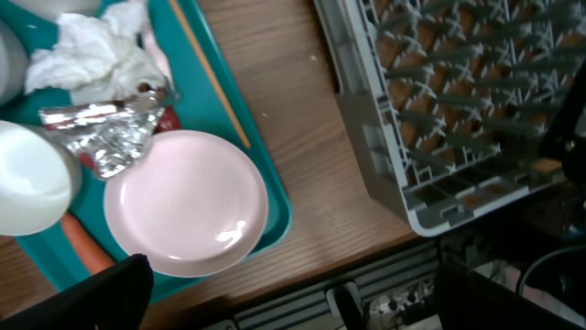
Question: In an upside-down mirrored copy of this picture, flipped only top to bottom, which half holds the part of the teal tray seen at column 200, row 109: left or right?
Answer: Left.

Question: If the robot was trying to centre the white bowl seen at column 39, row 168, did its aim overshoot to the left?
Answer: No.

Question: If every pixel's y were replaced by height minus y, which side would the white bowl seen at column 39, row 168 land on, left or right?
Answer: Left.

